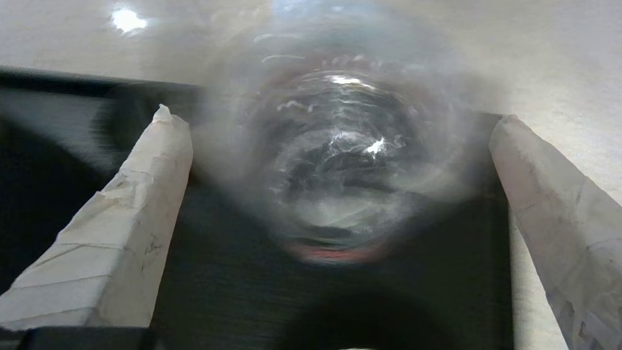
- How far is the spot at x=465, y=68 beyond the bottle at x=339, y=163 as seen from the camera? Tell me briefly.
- 3.5 centimeters behind.
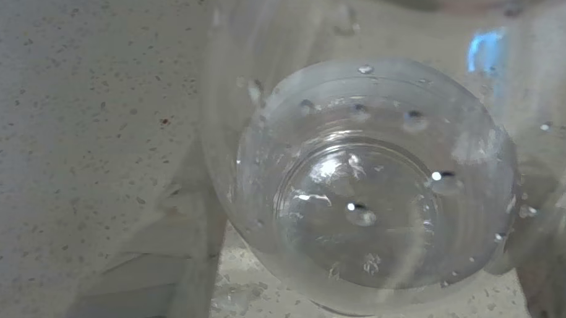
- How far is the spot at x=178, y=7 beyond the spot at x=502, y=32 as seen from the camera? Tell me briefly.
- 3.9 centimeters behind.
